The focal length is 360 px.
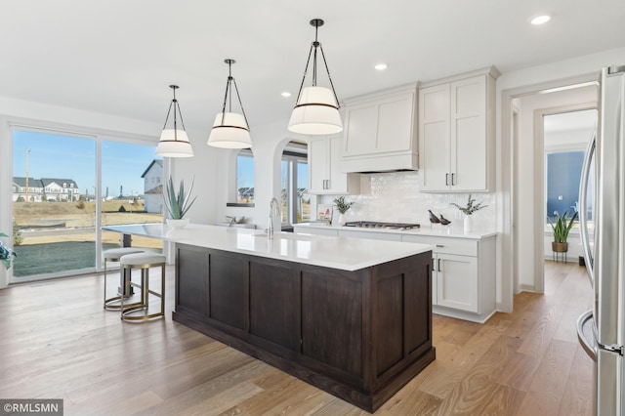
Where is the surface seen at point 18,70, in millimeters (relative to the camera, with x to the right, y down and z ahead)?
(-3183, -1483, 3838)

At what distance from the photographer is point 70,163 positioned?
18.1 ft

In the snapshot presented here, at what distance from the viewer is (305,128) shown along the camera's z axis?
2.88 meters

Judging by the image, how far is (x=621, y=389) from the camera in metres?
1.26

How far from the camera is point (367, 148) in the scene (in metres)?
4.53

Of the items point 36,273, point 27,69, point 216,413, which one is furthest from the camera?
point 36,273

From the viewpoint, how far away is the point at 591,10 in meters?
2.60

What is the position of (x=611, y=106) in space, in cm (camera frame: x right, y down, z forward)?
(108, -36, 128)

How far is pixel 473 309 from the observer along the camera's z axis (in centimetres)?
351

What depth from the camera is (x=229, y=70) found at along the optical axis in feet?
12.5

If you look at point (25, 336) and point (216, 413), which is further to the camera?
point (25, 336)

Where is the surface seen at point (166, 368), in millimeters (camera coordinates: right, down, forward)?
(-1055, 1160, 2564)

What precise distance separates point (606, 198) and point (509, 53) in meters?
2.63

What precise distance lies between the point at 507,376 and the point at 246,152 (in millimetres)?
6347

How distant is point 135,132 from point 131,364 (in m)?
4.56

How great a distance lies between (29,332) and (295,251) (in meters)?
2.72

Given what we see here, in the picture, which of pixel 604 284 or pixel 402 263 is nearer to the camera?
pixel 604 284

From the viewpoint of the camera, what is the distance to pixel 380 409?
6.81 ft

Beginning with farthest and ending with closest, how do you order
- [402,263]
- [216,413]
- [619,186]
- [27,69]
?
[27,69] > [402,263] > [216,413] > [619,186]

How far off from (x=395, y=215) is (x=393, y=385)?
2.85 m

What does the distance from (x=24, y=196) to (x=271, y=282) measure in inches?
182

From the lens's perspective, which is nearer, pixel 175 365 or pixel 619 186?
pixel 619 186

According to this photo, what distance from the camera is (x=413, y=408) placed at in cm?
209
